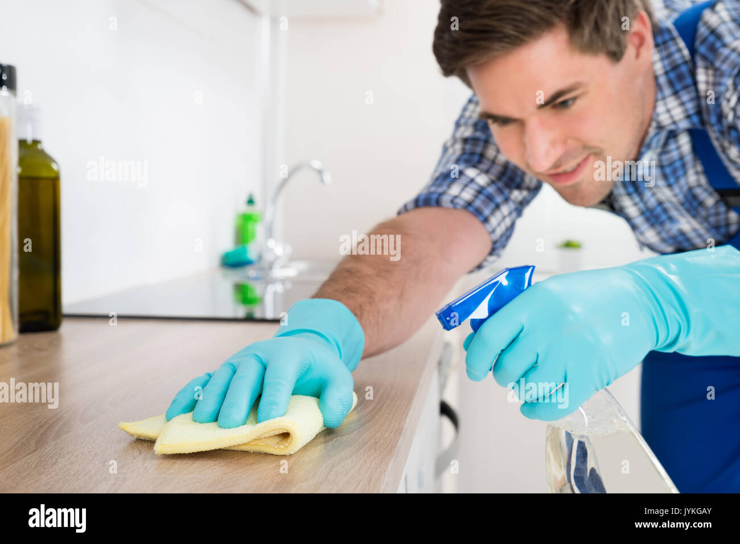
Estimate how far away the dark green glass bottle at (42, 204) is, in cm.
100.8
